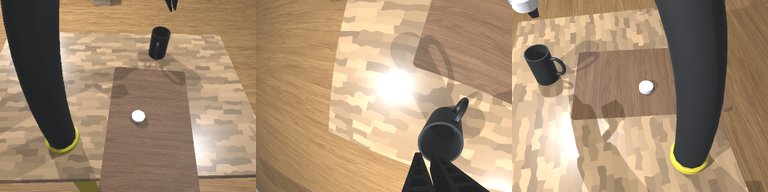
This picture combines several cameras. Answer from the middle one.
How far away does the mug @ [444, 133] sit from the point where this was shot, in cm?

Its depth is about 29.7 centimeters.

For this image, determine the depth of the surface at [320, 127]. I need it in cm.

Estimated at 145.3 centimeters.

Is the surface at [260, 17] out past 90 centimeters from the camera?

Yep

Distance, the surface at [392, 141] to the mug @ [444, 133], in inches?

That's roughly 4.6 inches.

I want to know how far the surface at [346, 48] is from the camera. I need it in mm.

Estimated at 368 millimeters.

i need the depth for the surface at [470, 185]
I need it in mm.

59 millimeters.

